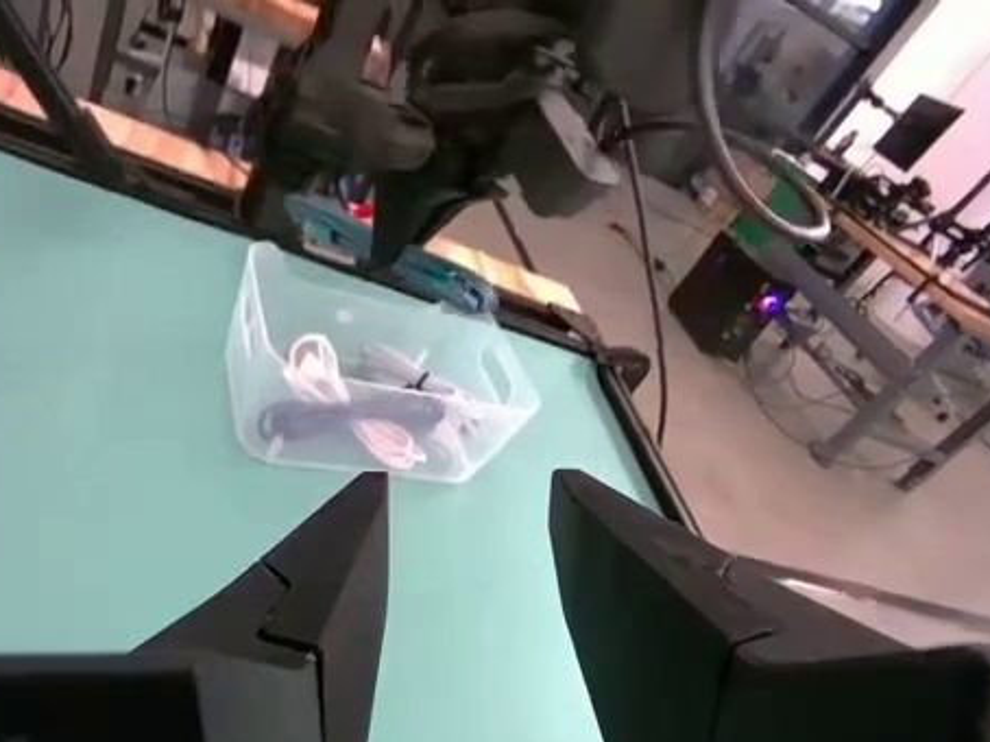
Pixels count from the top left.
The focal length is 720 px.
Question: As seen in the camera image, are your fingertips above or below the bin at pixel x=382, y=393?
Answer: Below.

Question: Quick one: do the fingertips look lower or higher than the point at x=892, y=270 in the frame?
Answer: Lower.

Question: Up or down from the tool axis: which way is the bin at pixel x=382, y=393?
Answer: Down.

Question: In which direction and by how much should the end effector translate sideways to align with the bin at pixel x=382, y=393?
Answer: 31 mm to the left.

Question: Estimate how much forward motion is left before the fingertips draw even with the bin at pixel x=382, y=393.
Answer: 297 mm.

